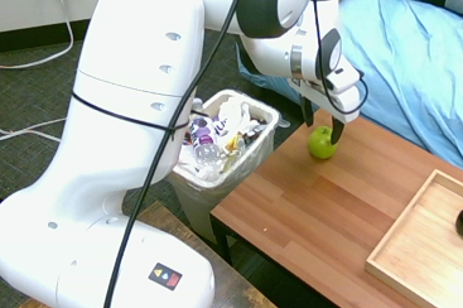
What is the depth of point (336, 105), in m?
1.029
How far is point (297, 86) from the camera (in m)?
1.125
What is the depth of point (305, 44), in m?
0.881
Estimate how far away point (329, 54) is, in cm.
88.5
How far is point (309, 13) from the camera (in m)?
0.910
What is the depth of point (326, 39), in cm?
88.3
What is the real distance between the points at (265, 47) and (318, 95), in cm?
21.3
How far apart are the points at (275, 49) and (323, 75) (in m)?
0.098
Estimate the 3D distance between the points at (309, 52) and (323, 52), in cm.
2.4
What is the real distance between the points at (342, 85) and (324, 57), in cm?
11.8
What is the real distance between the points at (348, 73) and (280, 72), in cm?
15.8
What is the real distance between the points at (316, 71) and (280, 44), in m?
0.079
